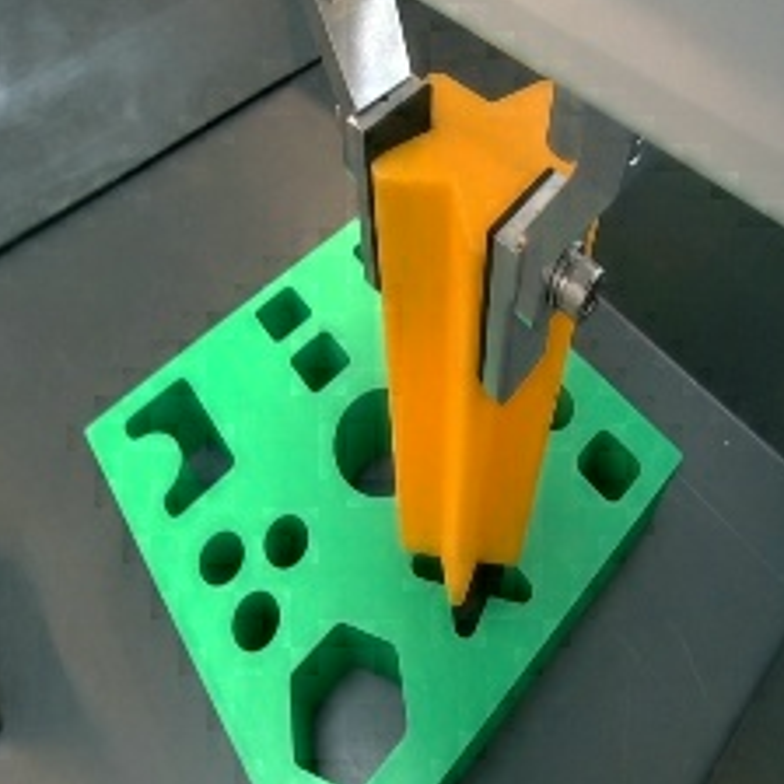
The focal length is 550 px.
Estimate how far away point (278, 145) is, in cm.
49.6
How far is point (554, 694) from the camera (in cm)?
28.0
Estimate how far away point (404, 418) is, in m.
0.17
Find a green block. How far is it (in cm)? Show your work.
Location: (243, 551)
Edge pixels: (141, 388), (526, 680)
Apparent size = sqrt((526 - 141)**2 + (680 - 388)**2) = 483 px
Real size ~ 23.9 cm
Depth = focal length * real size / apparent size = 550 * 23.9 / 483 = 27.2 cm
